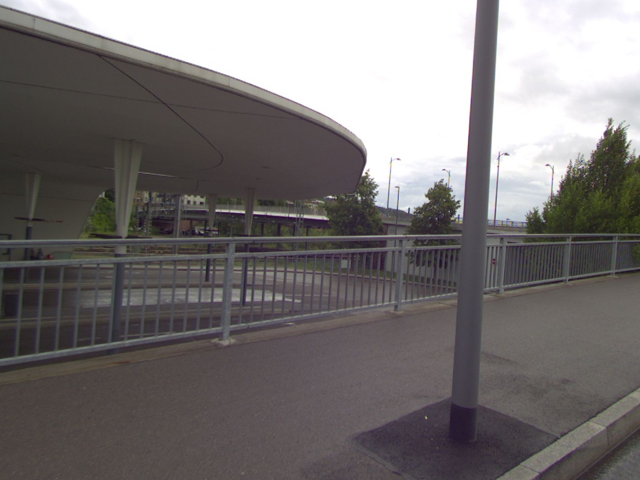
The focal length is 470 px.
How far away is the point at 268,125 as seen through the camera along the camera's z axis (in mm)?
12419

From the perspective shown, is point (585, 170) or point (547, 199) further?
point (547, 199)

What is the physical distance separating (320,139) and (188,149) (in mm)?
4189

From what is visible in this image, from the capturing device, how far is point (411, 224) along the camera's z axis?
57143 mm

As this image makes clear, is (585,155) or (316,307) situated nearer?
(585,155)

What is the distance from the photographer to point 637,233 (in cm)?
1153

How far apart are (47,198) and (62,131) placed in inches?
1196

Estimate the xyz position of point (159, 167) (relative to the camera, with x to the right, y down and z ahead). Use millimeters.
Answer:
(-7006, -3074, 20879)

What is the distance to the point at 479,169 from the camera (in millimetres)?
2786

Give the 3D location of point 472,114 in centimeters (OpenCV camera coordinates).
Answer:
(97, -76, 288)

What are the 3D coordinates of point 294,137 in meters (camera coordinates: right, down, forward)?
(-0.74, -2.86, 13.57)

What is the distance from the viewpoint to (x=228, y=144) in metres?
13.7

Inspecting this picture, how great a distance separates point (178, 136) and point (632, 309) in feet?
35.9

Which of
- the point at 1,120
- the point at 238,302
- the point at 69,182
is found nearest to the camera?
the point at 1,120

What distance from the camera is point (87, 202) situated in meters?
41.5

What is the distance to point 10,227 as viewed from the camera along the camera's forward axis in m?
38.5

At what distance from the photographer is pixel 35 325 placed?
19923mm

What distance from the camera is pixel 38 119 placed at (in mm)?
11760

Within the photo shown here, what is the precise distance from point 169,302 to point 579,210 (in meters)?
22.2

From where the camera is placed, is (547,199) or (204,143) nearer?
(204,143)

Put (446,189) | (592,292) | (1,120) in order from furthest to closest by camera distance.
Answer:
(446,189) > (1,120) > (592,292)

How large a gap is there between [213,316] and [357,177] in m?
10.1

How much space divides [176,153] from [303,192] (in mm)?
13401
